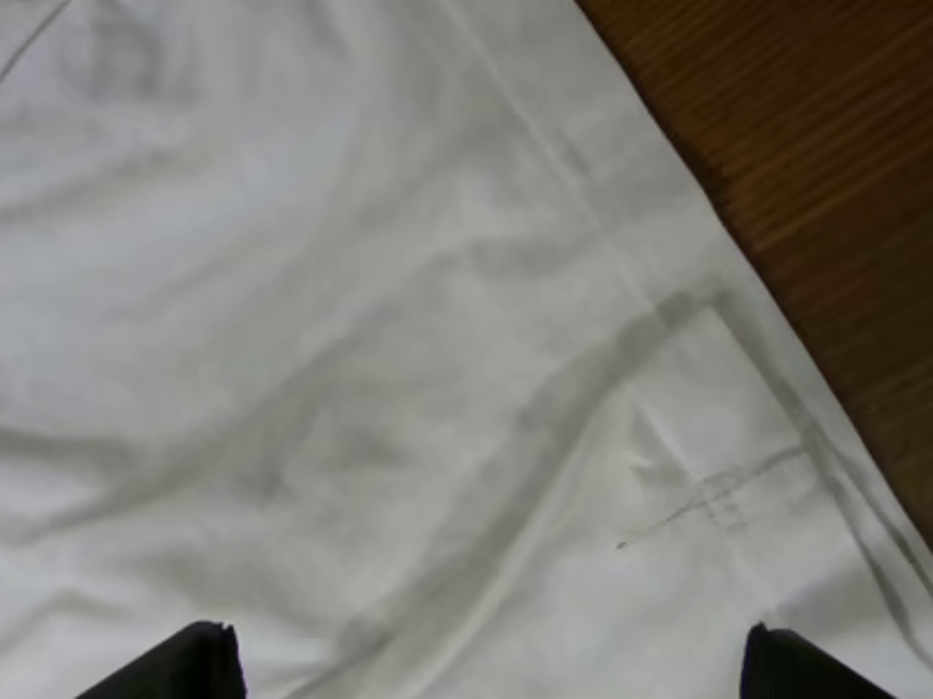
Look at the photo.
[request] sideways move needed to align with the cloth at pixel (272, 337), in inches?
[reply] 2.3 in to the left
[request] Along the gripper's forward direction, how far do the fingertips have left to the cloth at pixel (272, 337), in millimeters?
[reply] 114 mm
